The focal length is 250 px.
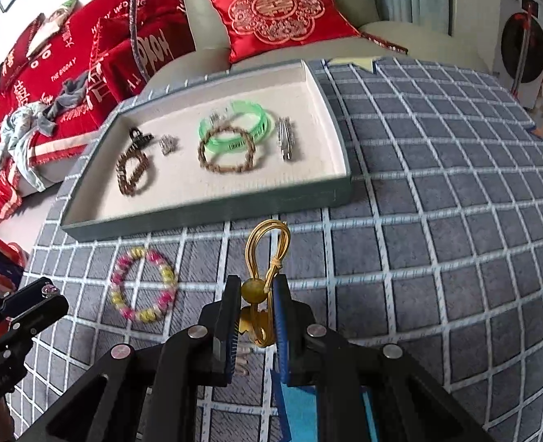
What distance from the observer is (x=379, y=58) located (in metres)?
0.316

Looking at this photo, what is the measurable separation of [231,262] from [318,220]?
0.072m

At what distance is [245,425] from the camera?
12.0cm

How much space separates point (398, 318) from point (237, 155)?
19.7cm

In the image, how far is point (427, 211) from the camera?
0.568 feet

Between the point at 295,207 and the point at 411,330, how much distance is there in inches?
4.82

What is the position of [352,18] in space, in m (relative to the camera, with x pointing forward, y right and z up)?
(0.699, 0.329, 0.775)

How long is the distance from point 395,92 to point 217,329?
0.323 m

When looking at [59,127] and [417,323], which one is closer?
[417,323]

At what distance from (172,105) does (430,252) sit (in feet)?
1.170

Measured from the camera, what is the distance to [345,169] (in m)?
0.172

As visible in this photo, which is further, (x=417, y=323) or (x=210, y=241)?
(x=210, y=241)

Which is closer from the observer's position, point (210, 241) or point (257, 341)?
point (257, 341)

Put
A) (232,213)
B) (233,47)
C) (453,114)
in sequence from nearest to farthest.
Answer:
(232,213) → (453,114) → (233,47)

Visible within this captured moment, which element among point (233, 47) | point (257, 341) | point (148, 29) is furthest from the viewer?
point (148, 29)

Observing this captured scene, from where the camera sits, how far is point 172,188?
23.5 cm

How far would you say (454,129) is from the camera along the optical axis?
0.212 metres

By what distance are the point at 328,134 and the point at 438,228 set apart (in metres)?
0.131

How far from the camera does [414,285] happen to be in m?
0.148

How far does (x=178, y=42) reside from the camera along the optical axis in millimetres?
957

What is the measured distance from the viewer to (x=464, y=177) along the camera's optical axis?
18.1cm

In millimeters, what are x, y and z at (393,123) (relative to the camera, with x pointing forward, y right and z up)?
(231, 130, 102)

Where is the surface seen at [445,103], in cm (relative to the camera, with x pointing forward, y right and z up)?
(23.7, 22.4, 14.7)
